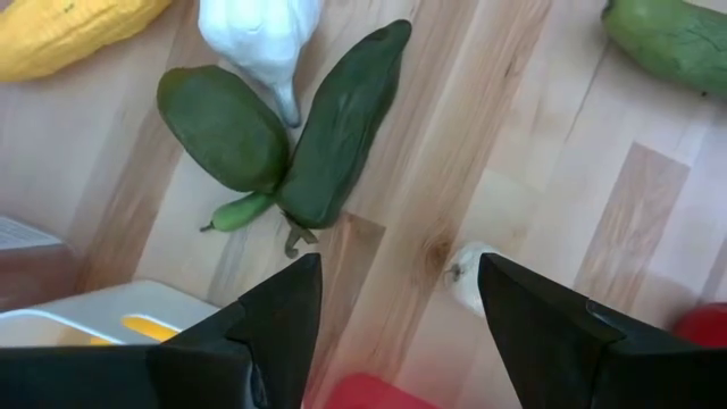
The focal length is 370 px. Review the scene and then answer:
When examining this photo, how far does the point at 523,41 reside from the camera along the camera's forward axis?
0.759ft

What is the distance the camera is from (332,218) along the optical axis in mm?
198

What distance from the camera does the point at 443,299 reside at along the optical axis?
23.7cm

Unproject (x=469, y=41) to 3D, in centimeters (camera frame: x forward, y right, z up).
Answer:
(22.8, 6.4, 10.4)

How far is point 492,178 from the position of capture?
235mm

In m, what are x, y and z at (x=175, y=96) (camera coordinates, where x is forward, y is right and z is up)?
(0.178, -0.093, 0.055)

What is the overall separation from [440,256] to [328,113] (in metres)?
0.112

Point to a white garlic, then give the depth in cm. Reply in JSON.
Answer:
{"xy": [261, 33], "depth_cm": 17.1}

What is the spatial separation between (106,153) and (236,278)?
0.345 feet

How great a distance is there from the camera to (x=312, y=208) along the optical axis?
0.193 meters

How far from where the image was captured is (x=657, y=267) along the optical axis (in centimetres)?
24.9

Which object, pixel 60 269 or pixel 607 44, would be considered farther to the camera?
pixel 607 44

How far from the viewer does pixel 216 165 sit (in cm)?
18.0

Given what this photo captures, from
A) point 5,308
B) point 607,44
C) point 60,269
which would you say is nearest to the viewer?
point 5,308

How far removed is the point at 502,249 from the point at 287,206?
0.140 metres

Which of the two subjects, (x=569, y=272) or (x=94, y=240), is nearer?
(x=94, y=240)

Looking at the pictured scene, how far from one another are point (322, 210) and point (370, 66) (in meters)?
0.082

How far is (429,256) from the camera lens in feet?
0.768
